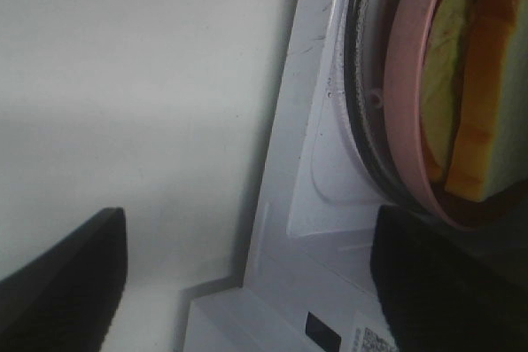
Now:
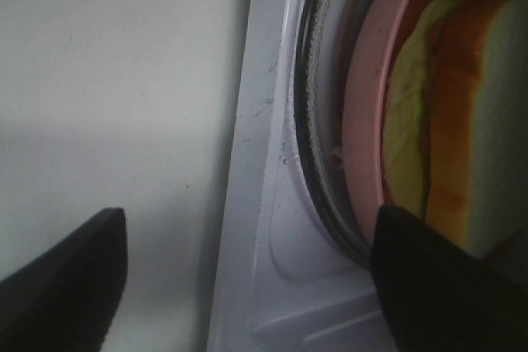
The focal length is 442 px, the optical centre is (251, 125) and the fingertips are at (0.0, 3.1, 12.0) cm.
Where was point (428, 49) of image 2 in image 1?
out of view
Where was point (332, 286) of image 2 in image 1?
[361, 213]
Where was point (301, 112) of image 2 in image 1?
[350, 48]
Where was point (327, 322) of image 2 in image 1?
[357, 240]
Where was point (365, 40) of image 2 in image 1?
out of view
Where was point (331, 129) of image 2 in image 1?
[371, 71]
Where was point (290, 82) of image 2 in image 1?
[341, 22]
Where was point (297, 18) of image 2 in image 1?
out of view
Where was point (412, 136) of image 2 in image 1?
[447, 78]
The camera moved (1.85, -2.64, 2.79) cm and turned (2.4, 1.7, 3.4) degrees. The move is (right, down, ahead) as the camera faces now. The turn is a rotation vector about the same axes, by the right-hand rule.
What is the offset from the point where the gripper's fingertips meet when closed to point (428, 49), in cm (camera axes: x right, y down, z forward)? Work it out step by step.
Match in image 1: out of view, so can't triangulate
Depth: about 21.2 cm
Right of the camera = (x - centre x) * depth / focal length = (428 - 251) * 21.2 / 442 = 8.5 cm
Down from the camera = (y - centre y) * depth / focal length = (49 - 125) * 21.2 / 442 = -3.6 cm
From the fingertips = (right, down, depth) - fingertips = (8.5, -3.6, 21.2) - (0.0, 3.1, 12.0) = (8.5, -6.7, 9.2) cm
Between the fingers? no
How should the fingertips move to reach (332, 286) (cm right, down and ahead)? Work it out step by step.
Match in image 1: (361, 213)
Lens distortion: small
With the camera's turn undone = (361, 213) rotated by (-2.4, -1.7, -3.4) degrees = (354, 225)
Parallax in y = 225 - 286 = -61 px
Pixels from centre = 225 - 125 = 100 px
Depth = (focal length * move down - pixels from centre * move ahead) / parallax = (442 * (-2.64) - 100 * 2.79) / (-61) = (-1166.88 - 279) / (-61) = -1445.88 / (-61) = 23.7 cm
Right of the camera = (x - centre x) * depth / focal length = (332 - 251) * 23.7 / 442 = 4.3 cm
Down from the camera = (y - centre y) * depth / focal length = (286 - 125) * 23.7 / 442 = 8.6 cm
From the fingertips = (right, down, depth) - fingertips = (4.3, 8.6, 23.7) - (0.0, 3.1, 12.0) = (4.3, 5.5, 11.7) cm
Between the fingers? no
